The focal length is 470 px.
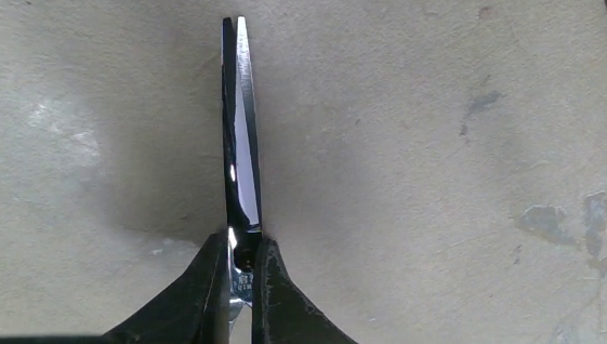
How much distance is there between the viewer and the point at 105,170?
0.420 feet

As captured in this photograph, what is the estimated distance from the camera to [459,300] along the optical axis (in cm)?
19.1

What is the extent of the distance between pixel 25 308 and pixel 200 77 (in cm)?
9.4

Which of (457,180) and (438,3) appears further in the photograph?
(457,180)

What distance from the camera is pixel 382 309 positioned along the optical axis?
183 mm

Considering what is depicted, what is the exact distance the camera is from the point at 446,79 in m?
0.144

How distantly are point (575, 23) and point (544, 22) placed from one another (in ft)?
0.036

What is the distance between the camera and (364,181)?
0.153m

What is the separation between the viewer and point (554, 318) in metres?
0.213

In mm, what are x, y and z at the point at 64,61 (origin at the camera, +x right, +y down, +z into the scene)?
(-60, -28, 113)

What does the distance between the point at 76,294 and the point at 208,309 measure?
0.266 ft

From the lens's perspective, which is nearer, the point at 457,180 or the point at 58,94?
the point at 58,94

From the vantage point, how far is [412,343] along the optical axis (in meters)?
0.196

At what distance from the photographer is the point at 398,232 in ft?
0.546

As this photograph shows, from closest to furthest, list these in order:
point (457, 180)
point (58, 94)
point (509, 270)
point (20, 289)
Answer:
point (58, 94), point (20, 289), point (457, 180), point (509, 270)

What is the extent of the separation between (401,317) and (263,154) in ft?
0.309

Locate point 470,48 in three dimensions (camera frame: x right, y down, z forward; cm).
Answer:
(4.9, -3.7, 14.1)

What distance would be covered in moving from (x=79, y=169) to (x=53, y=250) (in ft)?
0.095

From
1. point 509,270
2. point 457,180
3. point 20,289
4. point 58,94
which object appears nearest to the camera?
point 58,94

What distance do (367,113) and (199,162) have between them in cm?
5.2

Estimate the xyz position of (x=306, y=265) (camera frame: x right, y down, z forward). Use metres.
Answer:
(0.001, 0.033, 0.163)

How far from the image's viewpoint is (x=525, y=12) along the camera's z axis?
14.1 centimetres

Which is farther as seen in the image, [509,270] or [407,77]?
[509,270]
